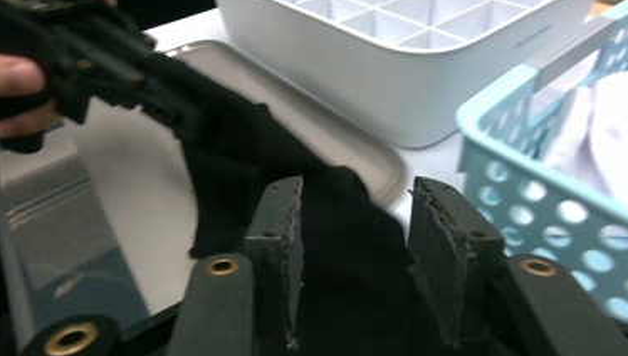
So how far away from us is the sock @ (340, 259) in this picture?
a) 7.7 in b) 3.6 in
a

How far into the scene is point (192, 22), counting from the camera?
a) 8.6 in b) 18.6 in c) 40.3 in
b

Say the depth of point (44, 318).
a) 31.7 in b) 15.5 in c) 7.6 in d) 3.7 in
c

